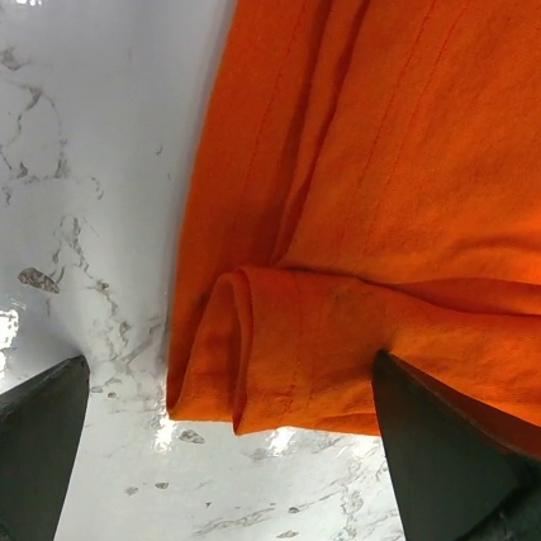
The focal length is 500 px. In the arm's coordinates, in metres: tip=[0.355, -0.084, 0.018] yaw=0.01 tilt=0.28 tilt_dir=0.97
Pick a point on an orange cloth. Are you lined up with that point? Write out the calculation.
Orange cloth: at (411, 190)
Where the gripper would land: (228, 368)
Error right in the picture: about 0.046 m
Error up in the picture: about 0.055 m
Picture right, in the arm's axes = (cos(yaw), sin(yaw)) = (cos(0.01), sin(0.01)) = (1.000, 0.010)
Picture up, in the arm's axes = (-sin(yaw), cos(yaw)) = (-0.010, 1.000)
Move = error right * picture right + error up * picture up = 0.046 * (1.000, 0.010) + 0.055 * (-0.010, 1.000) = (0.045, 0.055) m
Goal = tip + move = (0.355, -0.084) + (0.045, 0.055) = (0.400, -0.029) m
Length of the move = sqrt(0.045^2 + 0.055^2) = 0.071 m
Lined up (within 0.02 m)? 0.071 >= 0.02, so no
